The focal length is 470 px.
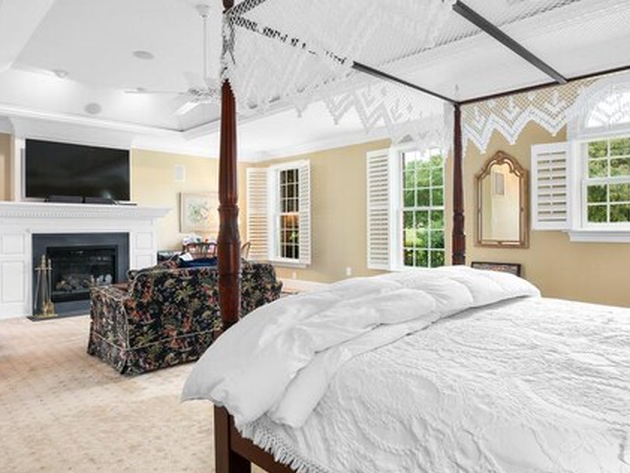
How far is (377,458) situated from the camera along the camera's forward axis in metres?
1.27

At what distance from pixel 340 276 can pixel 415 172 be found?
204cm

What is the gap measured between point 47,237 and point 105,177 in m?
1.17

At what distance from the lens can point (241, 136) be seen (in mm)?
7127

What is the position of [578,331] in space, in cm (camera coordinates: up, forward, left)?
(-37, 185, -104)

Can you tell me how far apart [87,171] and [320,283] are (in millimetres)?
3863

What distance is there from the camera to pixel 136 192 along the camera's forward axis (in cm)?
741

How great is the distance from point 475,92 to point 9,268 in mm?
5725

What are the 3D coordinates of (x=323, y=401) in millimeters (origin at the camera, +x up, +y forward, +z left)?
(-512, 1474, -28)

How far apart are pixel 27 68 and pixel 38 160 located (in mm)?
1870

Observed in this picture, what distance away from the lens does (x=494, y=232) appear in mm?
5250

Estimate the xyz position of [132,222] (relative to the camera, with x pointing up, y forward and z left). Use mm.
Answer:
(210, 6867, 2656)

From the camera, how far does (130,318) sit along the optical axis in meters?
3.50

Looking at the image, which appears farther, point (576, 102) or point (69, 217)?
point (69, 217)

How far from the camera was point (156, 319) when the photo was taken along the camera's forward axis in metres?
3.61

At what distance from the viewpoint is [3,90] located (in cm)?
562

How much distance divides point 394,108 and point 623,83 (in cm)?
128

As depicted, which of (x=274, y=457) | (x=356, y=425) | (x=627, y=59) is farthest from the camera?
(x=627, y=59)

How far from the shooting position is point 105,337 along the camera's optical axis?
12.9 ft

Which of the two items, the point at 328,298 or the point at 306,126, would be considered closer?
the point at 328,298

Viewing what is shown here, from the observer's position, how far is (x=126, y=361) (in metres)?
3.56

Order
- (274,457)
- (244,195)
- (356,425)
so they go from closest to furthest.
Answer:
(356,425), (274,457), (244,195)

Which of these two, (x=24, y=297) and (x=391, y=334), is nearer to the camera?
(x=391, y=334)
